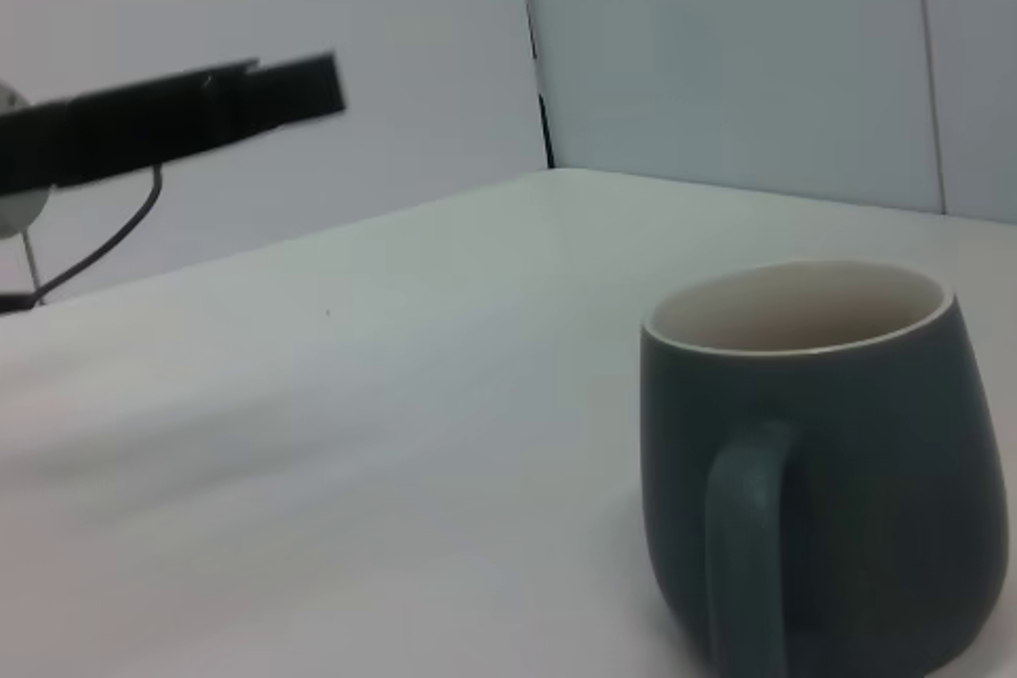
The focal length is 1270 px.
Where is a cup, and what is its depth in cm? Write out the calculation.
Pixel: (826, 497)
Edge pixels: (643, 469), (999, 469)
Size in pixels = 999 - 643 = 356 px
Physical size ≈ 8.7 cm
Distance from the camera = focal length · physical size / size in pixels = 1270 · 8.7 / 356 = 31.0 cm
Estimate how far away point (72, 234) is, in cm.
83.4
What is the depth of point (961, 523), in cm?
30.2
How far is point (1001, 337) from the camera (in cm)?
53.0
